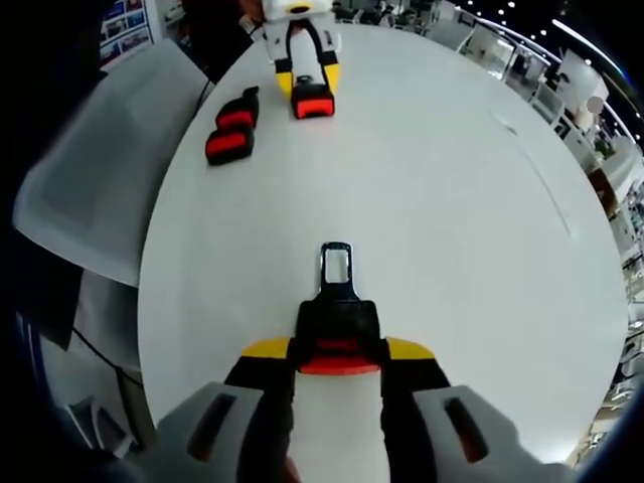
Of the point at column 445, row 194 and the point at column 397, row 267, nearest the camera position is the point at column 397, row 267.
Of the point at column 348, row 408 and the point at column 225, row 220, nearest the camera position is the point at column 348, row 408.
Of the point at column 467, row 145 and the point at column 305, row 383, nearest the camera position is the point at column 305, row 383.
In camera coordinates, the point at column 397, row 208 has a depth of 6.9 inches.
